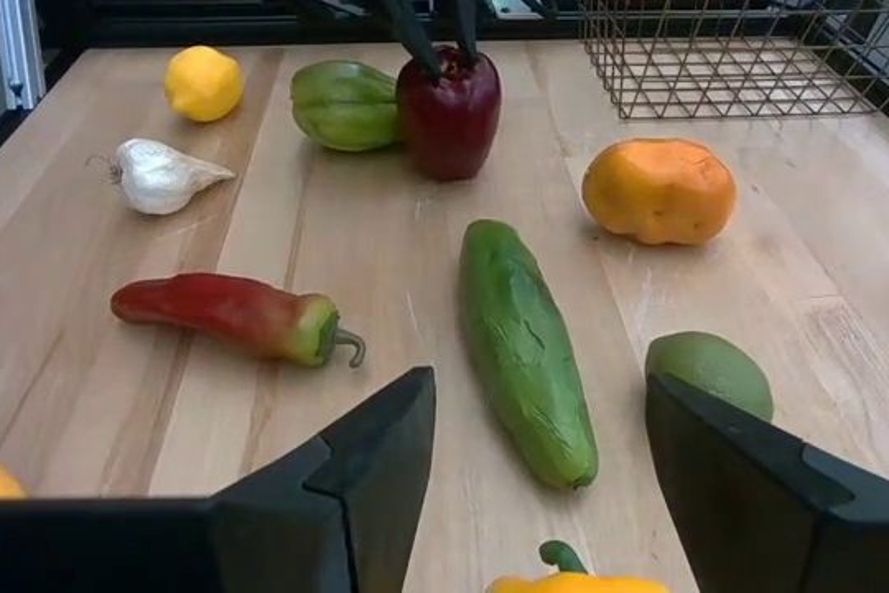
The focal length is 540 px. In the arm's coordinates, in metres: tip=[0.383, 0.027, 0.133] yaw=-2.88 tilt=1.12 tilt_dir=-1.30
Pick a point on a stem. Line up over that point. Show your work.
Stem: pixel (557, 554)
Where the gripper would land: (535, 564)
Error right in the picture ≈ 0.008 m
Error up in the picture ≈ 0.002 m
Picture right, in the arm's axes = (cos(yaw), sin(yaw)) = (cos(-2.88), sin(-2.88)) = (-0.966, -0.259)
Picture up, in the arm's axes = (-sin(yaw), cos(yaw)) = (0.259, -0.966)
Move = error right × picture right + error up × picture up = 0.008 × (-0.966, -0.259) + 0.002 × (0.259, -0.966) = (-0.007, -0.004) m
New position = tip + move = (0.383, 0.027) + (-0.007, -0.004) = (0.376, 0.023) m
Distance to move = √((-0.007)² + (-0.004)²) = 0.008 m
Already lined up (within 0.02 m)? 0.008 < 0.02, so yes
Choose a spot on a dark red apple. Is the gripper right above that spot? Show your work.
Dark red apple: pixel (448, 104)
Where the gripper would land: (535, 564)
Error right in the picture ≈ -0.044 m
Error up in the picture ≈ 0.251 m
Picture right, in the arm's axes = (cos(yaw), sin(yaw)) = (cos(-2.88), sin(-2.88)) = (-0.966, -0.259)
Picture up, in the arm's axes = (-sin(yaw), cos(yaw)) = (0.259, -0.966)
Move = error right × picture right + error up × picture up = -0.044 × (-0.966, -0.259) + 0.251 × (0.259, -0.966) = (0.108, -0.231) m
New position = tip + move = (0.383, 0.027) + (0.108, -0.231) = (0.491, -0.204) m
Distance to move = √(0.108² + (-0.231)²) = 0.255 m
Lined up (within 0.02 m)? 0.255 ≥ 0.02, so no
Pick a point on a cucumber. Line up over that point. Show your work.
Cucumber: pixel (517, 340)
Where the gripper would land: (535, 564)
Error right in the picture ≈ -0.004 m
Error up in the picture ≈ 0.094 m
Picture right, in the arm's axes = (cos(yaw), sin(yaw)) = (cos(-2.88), sin(-2.88)) = (-0.966, -0.259)
Picture up, in the arm's axes = (-sin(yaw), cos(yaw)) = (0.259, -0.966)
Move = error right × picture right + error up × picture up = -0.004 × (-0.966, -0.259) + 0.094 × (0.259, -0.966) = (0.028, -0.090) m
New position = tip + move = (0.383, 0.027) + (0.028, -0.090) = (0.411, -0.063) m
Distance to move = √(0.028² + (-0.090)²) = 0.094 m
Already lined up (within 0.02 m)? 0.094 ≥ 0.02, so no
